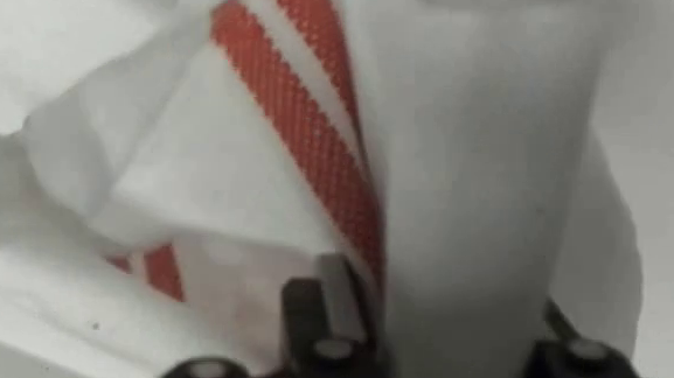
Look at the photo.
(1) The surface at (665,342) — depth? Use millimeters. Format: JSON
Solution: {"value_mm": 430}
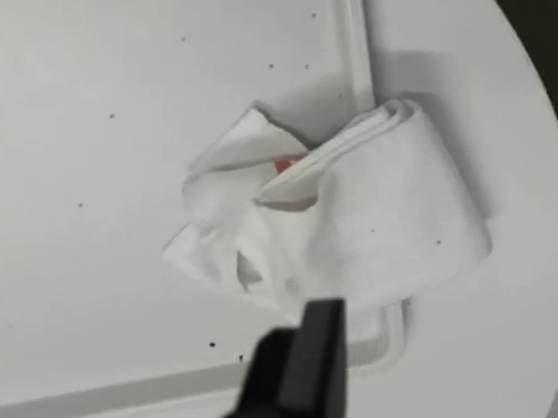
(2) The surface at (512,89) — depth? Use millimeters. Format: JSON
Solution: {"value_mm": 623}
